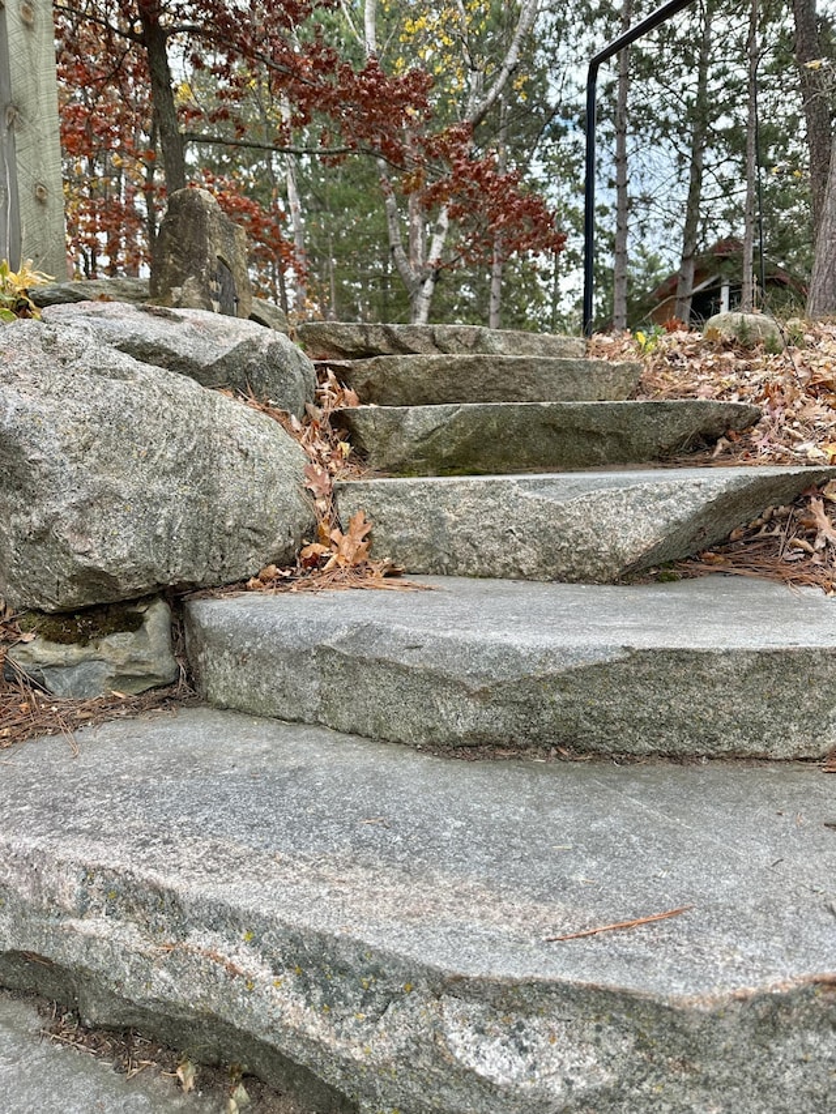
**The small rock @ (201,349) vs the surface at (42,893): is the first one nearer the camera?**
no

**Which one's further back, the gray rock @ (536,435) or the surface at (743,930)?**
gray rock @ (536,435)

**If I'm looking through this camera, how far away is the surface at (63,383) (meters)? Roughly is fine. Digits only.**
1.5

